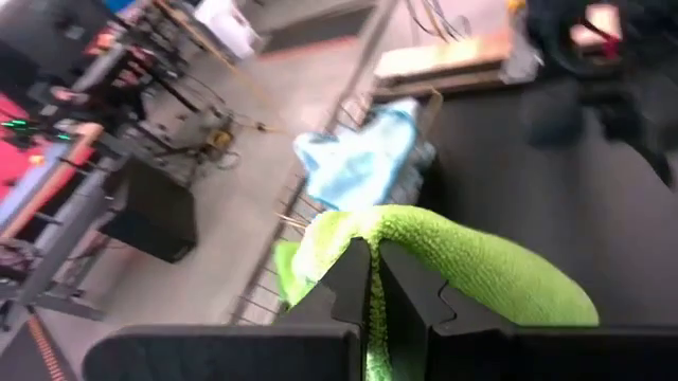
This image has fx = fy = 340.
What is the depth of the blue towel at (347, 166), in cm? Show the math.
Real size ≈ 19.4 cm
Opposite edges: (307, 181), (413, 143)
Apparent size = √((413 - 307)² + (181 - 143)²) = 113 px
Depth = focal length · real size / apparent size = 340 · 19.4 / 113 = 58.4 cm
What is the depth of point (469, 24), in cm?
217.4
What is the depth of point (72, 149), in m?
2.29
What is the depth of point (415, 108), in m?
0.56
